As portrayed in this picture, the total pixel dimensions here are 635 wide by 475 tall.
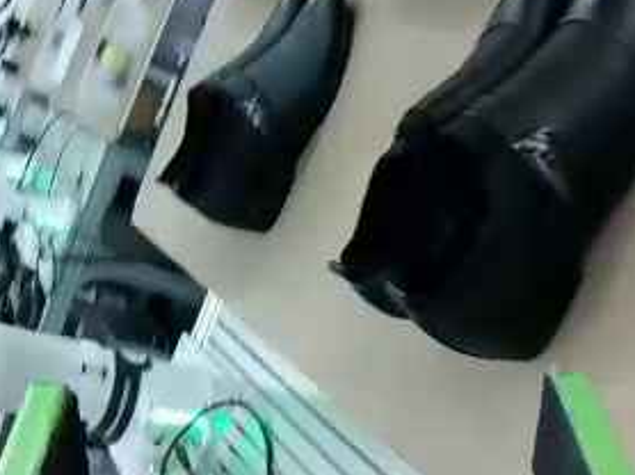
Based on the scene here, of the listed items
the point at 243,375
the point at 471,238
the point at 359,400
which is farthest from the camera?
the point at 243,375

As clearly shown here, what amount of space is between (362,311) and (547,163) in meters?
0.260

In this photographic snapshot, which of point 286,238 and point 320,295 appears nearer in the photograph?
point 320,295

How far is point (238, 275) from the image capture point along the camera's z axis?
86.6cm

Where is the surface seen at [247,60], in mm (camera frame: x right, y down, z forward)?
(-71, -181, 837)

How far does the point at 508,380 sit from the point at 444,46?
0.978ft

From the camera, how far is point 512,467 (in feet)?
1.592

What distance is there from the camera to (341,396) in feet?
2.132

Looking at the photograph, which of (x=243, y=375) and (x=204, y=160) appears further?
(x=243, y=375)

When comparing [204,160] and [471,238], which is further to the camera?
[204,160]

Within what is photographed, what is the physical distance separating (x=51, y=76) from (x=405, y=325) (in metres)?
2.281

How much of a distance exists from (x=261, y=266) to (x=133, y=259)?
143.5 cm

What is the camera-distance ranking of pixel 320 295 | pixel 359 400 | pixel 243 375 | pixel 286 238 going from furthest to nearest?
pixel 243 375, pixel 286 238, pixel 320 295, pixel 359 400

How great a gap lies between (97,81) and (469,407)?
6.205ft

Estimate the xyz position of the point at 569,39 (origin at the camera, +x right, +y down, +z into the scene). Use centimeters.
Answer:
(15.2, -11.6, 47.2)

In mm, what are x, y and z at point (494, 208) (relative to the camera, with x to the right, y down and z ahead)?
(97, -15, 448)

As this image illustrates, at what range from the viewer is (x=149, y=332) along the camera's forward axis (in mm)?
2419

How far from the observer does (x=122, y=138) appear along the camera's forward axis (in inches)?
78.70

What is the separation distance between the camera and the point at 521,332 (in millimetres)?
477

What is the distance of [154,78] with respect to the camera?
1.936 metres

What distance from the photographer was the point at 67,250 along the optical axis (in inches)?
80.53

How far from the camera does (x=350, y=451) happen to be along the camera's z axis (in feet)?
2.814

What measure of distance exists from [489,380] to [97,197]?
172.0 centimetres
